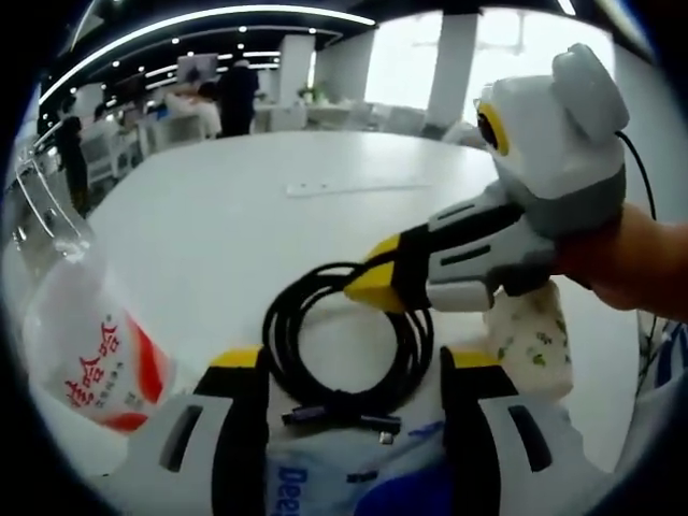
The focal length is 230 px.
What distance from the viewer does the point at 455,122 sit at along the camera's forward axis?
7.599ft

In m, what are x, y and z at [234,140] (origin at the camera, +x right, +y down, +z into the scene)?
(-0.404, -0.383, 0.635)

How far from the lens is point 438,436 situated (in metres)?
0.10

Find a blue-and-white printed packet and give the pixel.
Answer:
[354,473]

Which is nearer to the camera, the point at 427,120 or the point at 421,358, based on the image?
the point at 421,358

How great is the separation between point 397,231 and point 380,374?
180mm

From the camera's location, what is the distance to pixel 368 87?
353.6 cm

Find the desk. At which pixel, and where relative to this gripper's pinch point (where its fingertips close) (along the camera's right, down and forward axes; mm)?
(247, 205), offset (-142, -115, 162)

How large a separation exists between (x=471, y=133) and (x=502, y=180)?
8.920ft

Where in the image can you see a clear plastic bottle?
[90,343]

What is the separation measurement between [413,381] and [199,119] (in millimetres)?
2286

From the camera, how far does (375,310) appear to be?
17.9 centimetres

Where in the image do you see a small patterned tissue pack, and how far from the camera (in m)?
(532, 339), 0.099 m

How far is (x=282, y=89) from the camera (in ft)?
13.25

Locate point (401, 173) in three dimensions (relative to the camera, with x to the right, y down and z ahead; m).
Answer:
(0.106, -0.173, 0.473)

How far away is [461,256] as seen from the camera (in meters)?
0.10

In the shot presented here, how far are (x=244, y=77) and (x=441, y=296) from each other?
2.54 meters

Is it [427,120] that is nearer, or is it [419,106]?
[427,120]

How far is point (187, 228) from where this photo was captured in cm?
23.1

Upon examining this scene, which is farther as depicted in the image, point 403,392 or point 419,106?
point 419,106

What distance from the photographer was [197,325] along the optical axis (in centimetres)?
14.0
